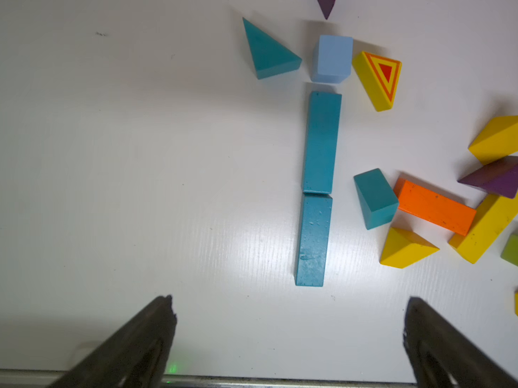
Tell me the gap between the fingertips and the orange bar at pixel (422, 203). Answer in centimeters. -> Close to 20.3 cm.
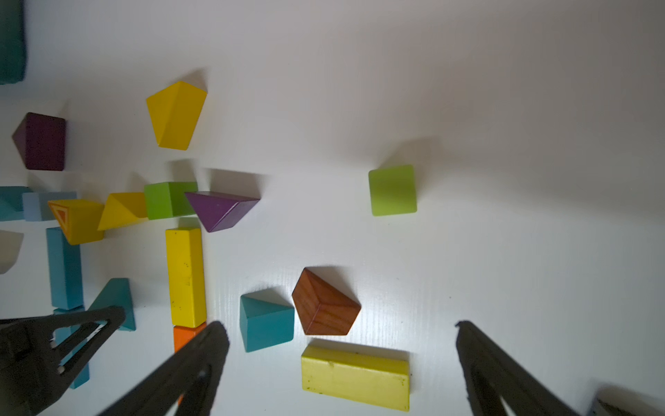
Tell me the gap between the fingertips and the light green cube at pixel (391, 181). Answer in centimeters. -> Close to 9.6 cm.
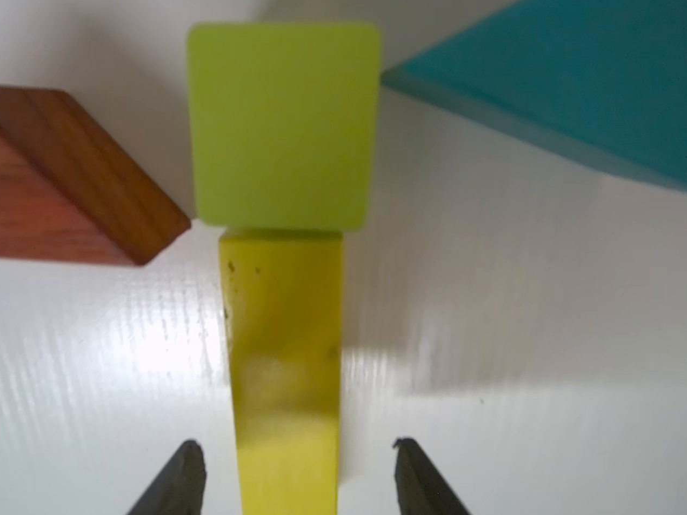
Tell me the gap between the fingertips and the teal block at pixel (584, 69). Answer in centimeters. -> Close to 10.0 cm.
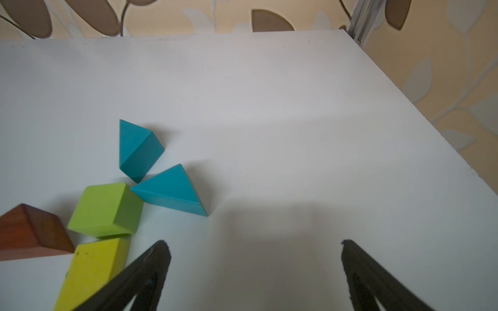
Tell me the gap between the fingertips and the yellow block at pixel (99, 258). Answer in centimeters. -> Close to 12.0 cm.
